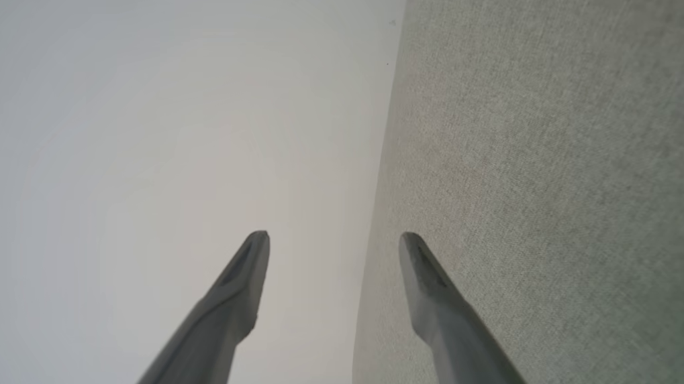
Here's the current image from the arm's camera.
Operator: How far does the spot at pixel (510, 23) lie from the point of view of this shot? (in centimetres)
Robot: 15.6
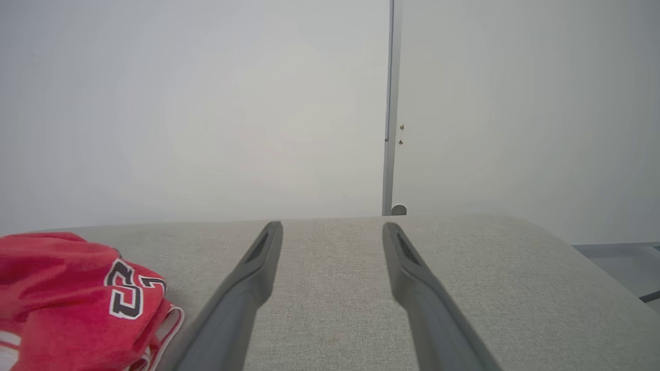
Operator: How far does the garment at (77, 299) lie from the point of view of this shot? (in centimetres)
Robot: 17.7
